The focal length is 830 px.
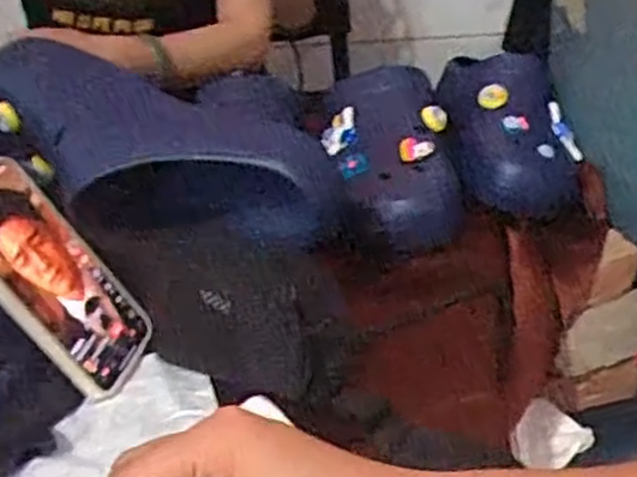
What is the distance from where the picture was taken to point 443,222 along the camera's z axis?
26.44 inches

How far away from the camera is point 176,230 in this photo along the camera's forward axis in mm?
593

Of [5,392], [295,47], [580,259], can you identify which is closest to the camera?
[5,392]

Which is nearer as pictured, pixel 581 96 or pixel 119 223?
pixel 119 223

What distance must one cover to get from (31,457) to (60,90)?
0.260 meters

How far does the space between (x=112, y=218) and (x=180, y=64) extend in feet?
1.614

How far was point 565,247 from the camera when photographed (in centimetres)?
69.4

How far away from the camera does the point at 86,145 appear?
59.2cm

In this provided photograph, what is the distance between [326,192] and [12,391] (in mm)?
264

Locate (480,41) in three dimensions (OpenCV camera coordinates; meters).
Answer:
(0.341, -0.415, 1.754)

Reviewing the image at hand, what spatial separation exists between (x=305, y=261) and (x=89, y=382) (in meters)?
0.178

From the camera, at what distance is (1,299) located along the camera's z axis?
1.694 ft

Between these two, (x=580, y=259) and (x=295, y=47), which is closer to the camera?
(x=580, y=259)

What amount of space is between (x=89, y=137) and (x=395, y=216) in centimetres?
24.0

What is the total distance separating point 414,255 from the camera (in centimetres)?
65.5

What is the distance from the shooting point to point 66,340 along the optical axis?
0.540 metres

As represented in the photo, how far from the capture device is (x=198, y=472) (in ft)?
1.034

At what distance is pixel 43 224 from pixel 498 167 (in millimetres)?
371

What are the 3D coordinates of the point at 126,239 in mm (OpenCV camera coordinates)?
(-134, 0, 580)

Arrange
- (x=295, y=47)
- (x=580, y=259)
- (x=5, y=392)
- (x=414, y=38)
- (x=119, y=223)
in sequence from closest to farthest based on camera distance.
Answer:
1. (x=5, y=392)
2. (x=119, y=223)
3. (x=580, y=259)
4. (x=295, y=47)
5. (x=414, y=38)

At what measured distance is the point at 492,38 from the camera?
1.761 meters

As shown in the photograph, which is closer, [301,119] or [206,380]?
[206,380]

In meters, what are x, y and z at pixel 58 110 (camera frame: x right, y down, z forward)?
(-0.188, -0.092, 0.600)
